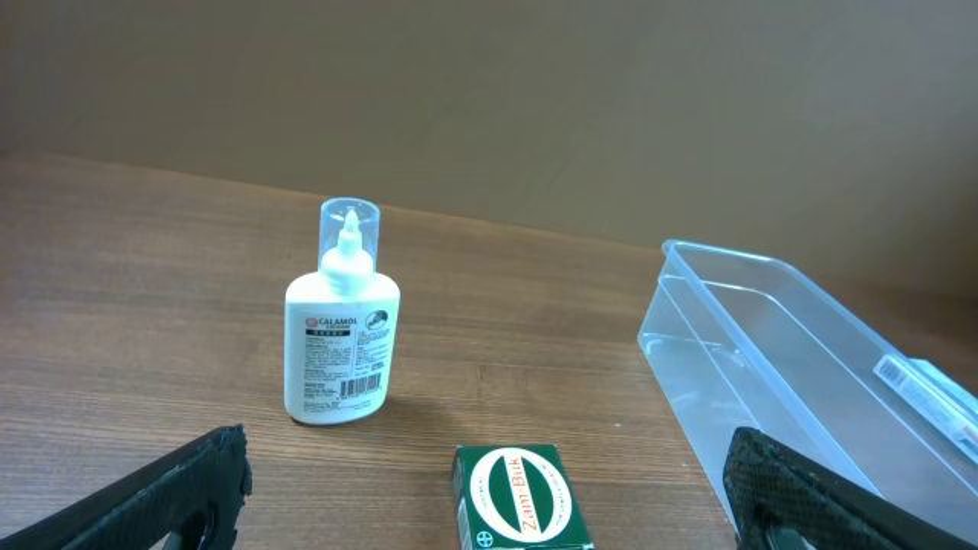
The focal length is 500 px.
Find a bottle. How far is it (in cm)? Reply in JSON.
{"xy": [341, 298], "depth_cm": 26.2}
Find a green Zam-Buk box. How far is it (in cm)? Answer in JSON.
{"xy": [514, 495], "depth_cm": 26.3}
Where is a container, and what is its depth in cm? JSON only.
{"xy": [844, 410], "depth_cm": 37.9}
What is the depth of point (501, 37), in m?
0.527
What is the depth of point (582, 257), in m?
0.605
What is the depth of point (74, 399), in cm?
28.7
